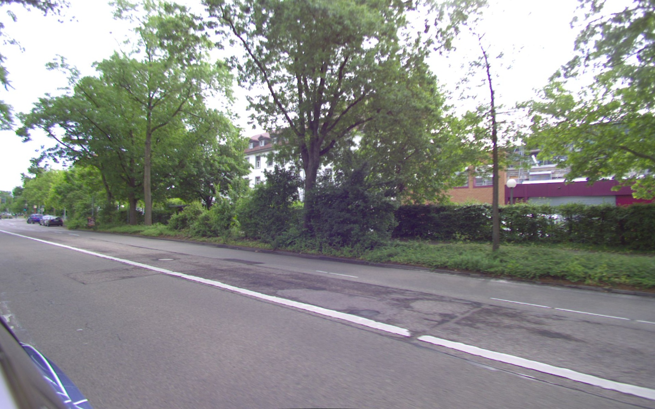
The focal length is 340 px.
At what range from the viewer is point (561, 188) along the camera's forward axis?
27.8 meters

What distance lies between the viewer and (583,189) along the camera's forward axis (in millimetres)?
26776

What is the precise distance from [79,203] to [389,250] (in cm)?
4140

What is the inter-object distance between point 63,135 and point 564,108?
127ft

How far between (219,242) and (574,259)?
50.1 feet

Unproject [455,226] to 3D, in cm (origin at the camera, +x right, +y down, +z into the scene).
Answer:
(726, 125, 1860)

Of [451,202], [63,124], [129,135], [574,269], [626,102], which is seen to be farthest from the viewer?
[129,135]

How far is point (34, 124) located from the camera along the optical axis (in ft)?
101

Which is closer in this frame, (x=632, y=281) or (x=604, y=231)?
(x=632, y=281)

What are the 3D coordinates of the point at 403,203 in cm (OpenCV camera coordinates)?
(320, 3, 1345)

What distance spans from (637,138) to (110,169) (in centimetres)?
3474

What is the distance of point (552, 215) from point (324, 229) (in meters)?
11.3

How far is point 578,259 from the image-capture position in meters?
8.45

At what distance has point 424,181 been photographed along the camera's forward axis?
20557 millimetres

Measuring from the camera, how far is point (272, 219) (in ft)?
52.6

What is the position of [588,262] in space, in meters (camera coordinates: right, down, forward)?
(6.50, 1.42, 8.32)

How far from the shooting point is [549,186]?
1115 inches

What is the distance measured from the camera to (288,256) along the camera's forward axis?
1249 cm

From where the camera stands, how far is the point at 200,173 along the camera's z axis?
36711 mm

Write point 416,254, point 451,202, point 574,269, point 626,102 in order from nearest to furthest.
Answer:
1. point 574,269
2. point 416,254
3. point 626,102
4. point 451,202

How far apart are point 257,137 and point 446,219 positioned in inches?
1951

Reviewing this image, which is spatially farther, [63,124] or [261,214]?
[63,124]

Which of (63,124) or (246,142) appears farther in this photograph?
(246,142)
